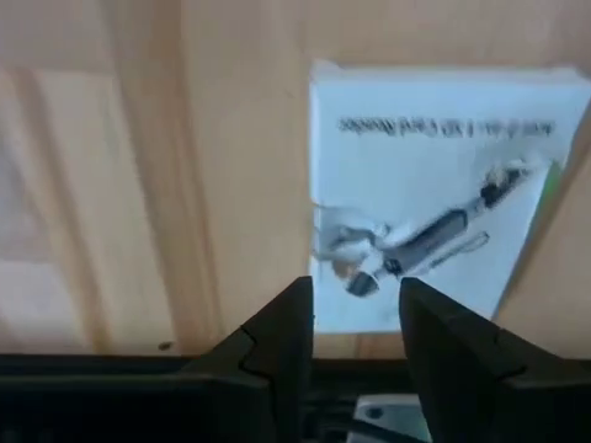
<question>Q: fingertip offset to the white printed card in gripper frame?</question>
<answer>3.0cm right, 1.6cm up and 3.9cm forward</answer>
